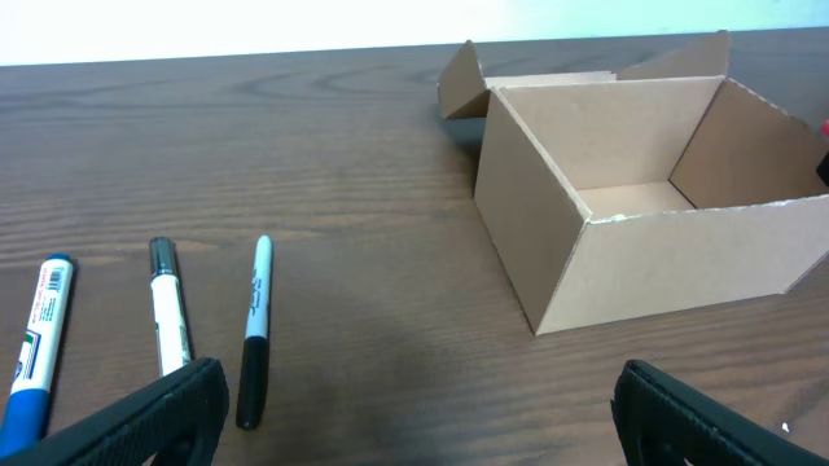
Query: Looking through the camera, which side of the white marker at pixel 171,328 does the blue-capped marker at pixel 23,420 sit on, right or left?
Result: left
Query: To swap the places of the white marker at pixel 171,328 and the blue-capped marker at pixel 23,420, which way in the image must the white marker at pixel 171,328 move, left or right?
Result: left
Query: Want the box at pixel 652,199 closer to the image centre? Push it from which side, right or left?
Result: right
